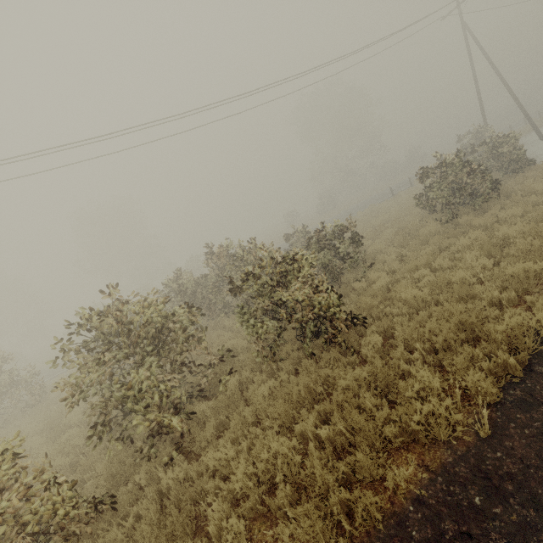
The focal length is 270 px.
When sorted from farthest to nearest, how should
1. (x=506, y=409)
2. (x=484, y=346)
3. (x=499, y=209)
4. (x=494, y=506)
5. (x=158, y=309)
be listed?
(x=499, y=209)
(x=158, y=309)
(x=484, y=346)
(x=506, y=409)
(x=494, y=506)

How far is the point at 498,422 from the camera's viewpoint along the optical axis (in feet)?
12.2

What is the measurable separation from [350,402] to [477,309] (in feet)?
10.3

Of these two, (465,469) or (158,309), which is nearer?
(465,469)

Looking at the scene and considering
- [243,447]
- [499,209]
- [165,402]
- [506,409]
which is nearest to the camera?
[506,409]

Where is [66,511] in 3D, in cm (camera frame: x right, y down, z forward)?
(-308, 360, 408)

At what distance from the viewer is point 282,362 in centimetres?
745

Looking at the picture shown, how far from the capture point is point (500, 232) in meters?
7.93

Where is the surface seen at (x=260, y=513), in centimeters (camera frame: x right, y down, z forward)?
(-16, 359, 403)

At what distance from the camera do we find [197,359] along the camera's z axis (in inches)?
407

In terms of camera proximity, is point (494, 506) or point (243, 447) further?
point (243, 447)

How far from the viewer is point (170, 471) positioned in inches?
192

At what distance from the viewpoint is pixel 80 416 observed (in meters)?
9.62

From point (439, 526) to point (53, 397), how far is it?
17.5 metres

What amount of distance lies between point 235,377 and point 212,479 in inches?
92.9

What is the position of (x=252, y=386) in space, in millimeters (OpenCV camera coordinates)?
(-461, 2777, 6559)

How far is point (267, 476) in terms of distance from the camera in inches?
166

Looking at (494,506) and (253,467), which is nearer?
(494,506)

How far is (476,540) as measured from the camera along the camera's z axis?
9.18 feet

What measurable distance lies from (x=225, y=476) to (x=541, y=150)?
25518 mm
